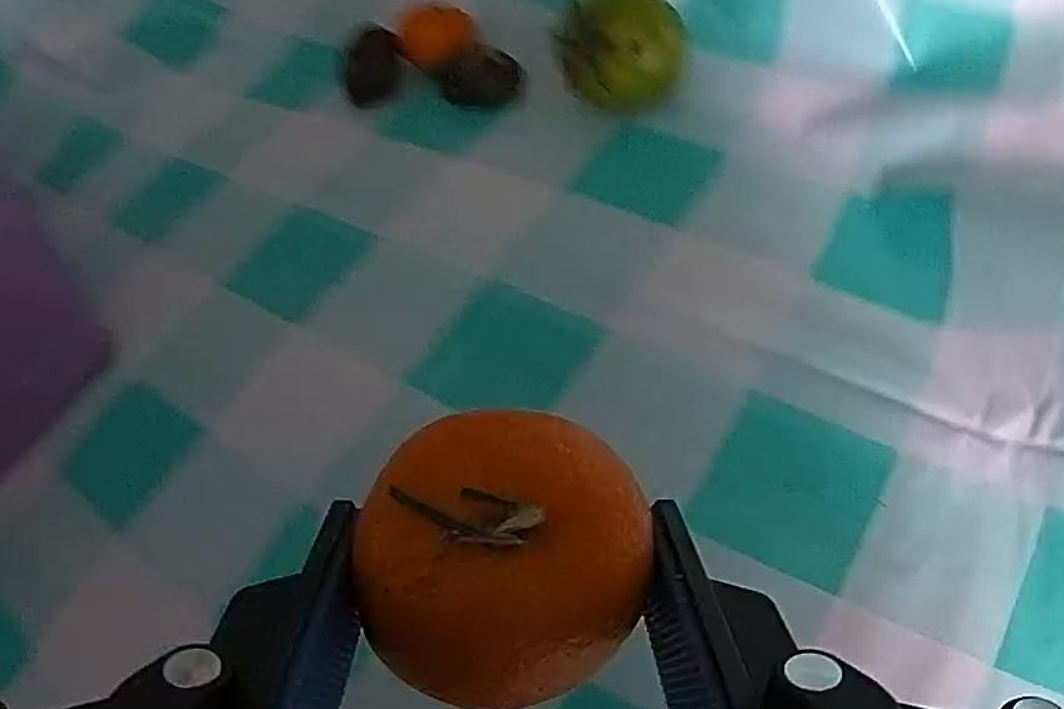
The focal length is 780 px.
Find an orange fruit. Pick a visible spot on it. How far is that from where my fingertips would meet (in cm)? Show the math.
Where the fingertips would meet: at (508, 547), depth ≈ 12.9 cm
Orange fruit: at (476, 625), depth ≈ 9.1 cm
Ahead = object depth − fingertip depth = 9.1 − 12.9 = -3.8 cm
Right of the fingertips ≈ -0.4 cm
Down from the fingertips ≈ -0.1 cm
Straight-line distance = √(ahead² + right² + down²) = √((-3.8)² + (-0.4)² + (-0.1)²) = 3.8 cm
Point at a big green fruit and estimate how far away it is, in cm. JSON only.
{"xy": [622, 42], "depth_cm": 31.7}
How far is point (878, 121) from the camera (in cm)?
30.1
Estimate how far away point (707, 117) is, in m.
0.343
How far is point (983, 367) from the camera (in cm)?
23.1
